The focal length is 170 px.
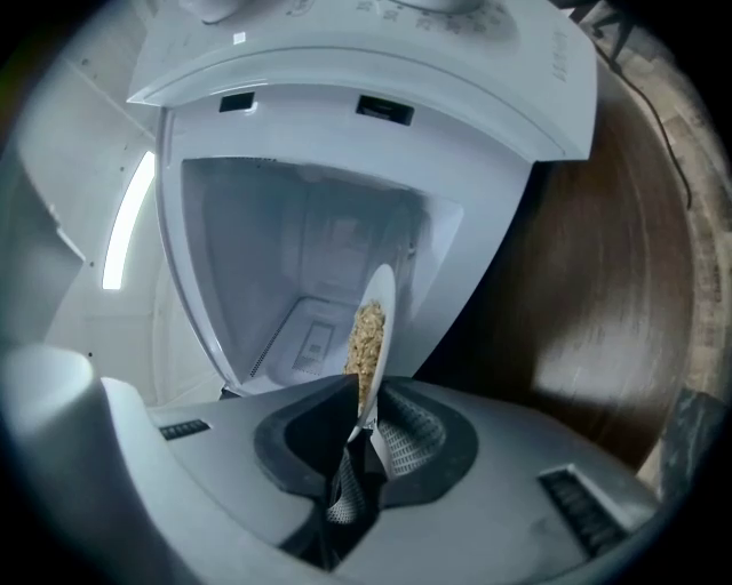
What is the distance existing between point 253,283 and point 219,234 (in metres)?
0.101

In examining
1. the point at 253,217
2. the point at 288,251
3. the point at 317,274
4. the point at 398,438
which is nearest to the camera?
the point at 398,438

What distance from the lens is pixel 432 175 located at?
0.069 meters

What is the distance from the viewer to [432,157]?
0.065 m

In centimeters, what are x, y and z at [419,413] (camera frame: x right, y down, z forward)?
(2.3, 5.5, 6.6)

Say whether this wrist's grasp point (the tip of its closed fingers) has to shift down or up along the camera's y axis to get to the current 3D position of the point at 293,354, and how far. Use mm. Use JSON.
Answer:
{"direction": "down", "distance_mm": 71}

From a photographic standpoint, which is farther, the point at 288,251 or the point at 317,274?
the point at 317,274

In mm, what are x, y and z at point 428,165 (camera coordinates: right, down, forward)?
(28, -57, 67)

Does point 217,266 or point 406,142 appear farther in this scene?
point 217,266

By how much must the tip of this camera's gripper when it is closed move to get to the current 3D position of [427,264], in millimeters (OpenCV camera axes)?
(46, -69, 2)

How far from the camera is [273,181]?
175 millimetres

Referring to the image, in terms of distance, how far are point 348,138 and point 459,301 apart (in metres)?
0.108

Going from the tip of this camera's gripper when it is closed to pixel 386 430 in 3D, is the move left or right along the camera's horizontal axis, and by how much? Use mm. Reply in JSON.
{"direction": "right", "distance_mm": 19}

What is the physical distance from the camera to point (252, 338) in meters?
0.223

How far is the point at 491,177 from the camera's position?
65 mm

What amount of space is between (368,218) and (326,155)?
0.831 ft

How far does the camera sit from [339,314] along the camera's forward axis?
16.25 inches

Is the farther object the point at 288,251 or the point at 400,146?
the point at 288,251

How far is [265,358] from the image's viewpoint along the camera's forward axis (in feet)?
0.832

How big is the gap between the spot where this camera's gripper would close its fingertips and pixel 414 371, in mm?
64

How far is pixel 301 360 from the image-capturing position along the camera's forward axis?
11.77 inches

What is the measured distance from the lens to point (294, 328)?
34.0 centimetres

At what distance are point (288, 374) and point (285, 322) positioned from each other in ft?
0.360

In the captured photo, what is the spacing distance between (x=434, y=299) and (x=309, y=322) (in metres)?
0.329

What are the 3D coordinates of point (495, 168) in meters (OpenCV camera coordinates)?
(0.063, -0.059, 0.062)

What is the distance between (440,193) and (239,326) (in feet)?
0.806

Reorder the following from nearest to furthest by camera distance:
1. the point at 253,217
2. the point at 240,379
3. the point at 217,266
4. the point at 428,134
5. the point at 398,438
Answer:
the point at 428,134 < the point at 398,438 < the point at 217,266 < the point at 253,217 < the point at 240,379
